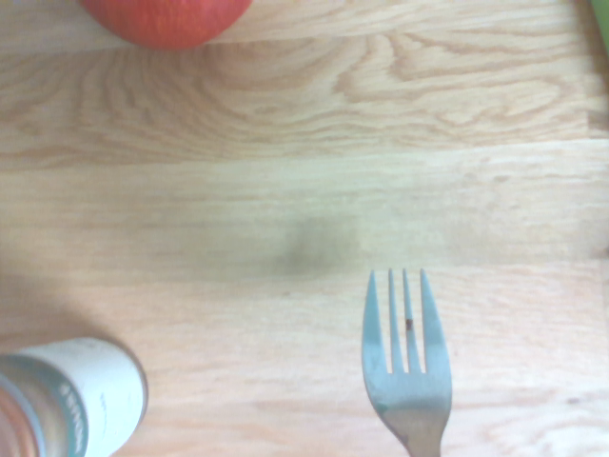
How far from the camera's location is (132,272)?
0.238 meters

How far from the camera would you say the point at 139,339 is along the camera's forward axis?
0.775 ft

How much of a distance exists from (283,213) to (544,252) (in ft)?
0.356

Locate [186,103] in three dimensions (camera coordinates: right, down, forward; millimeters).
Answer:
(-50, -51, 244)

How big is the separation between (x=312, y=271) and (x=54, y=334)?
0.354 feet

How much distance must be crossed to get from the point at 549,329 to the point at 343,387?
87 millimetres

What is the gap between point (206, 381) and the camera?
23.5cm

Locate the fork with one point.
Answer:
[409,392]

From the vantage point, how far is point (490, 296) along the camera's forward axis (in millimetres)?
237

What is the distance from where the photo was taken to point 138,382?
0.227 m

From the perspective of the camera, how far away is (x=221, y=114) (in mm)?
243

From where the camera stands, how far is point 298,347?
23.6 cm

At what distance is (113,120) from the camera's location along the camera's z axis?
0.243 meters

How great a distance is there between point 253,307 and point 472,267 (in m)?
0.091

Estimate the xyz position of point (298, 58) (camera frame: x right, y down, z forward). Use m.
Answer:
(-0.003, -0.070, 0.245)
